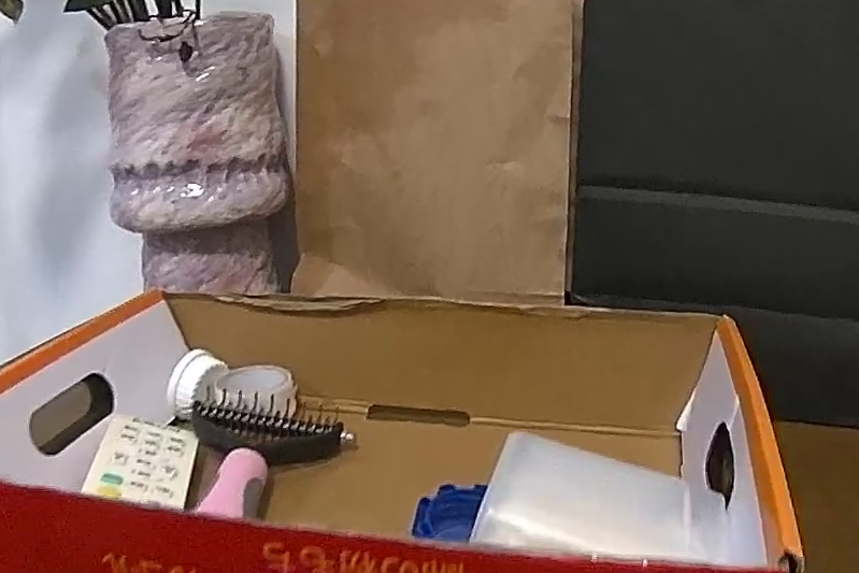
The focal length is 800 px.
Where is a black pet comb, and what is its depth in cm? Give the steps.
Pixel: (292, 438)
Edges: (193, 428), (352, 442)
Apparent size = sqrt((352 - 193)**2 + (442 - 428)**2) = 160 px
Physical size ~ 8.2 cm
Distance from the camera = focal length * physical size / apparent size = 800 * 8.2 / 160 = 41.0 cm
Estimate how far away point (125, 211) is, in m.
0.494
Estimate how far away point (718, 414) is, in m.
0.345
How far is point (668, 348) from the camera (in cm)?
40.9
